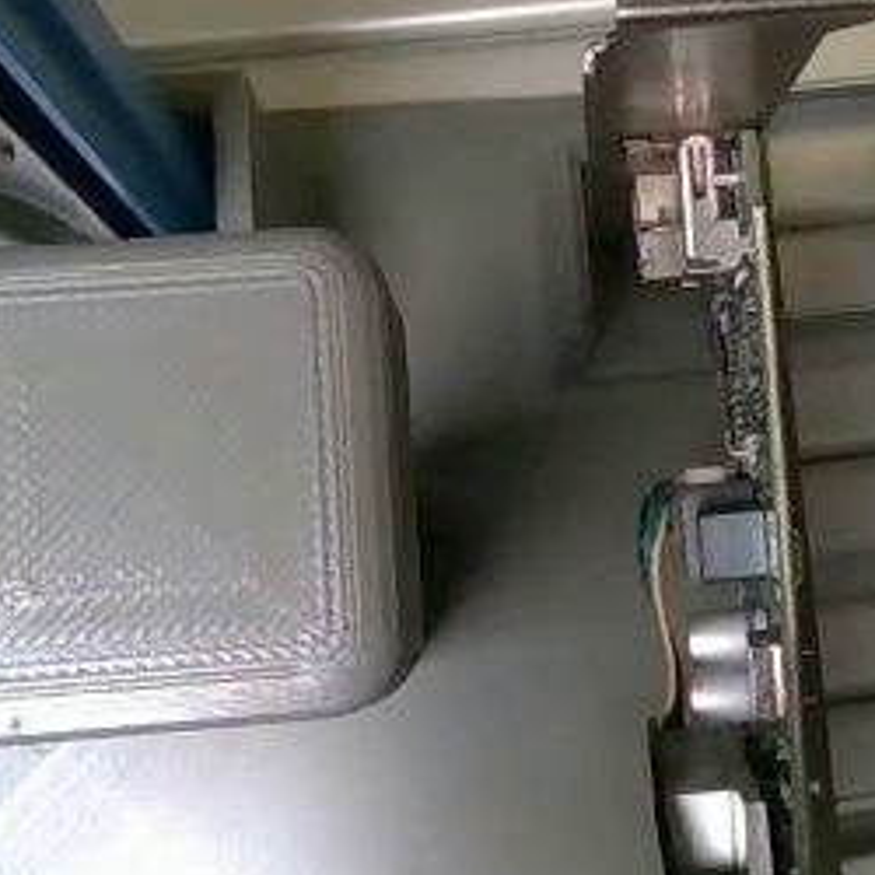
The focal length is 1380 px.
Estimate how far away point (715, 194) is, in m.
0.132
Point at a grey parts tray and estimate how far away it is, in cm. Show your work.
Pixel: (155, 498)
Edges: (133, 245), (162, 727)
Size in the image = √((162 − 133)² + (727 − 245)²) = 483 px
Physical size ≈ 2.8 cm
Depth = focal length × physical size / size in the image = 1380 × 2.8 / 483 = 8.0 cm
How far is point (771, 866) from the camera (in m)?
0.125
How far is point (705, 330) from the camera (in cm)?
22.9
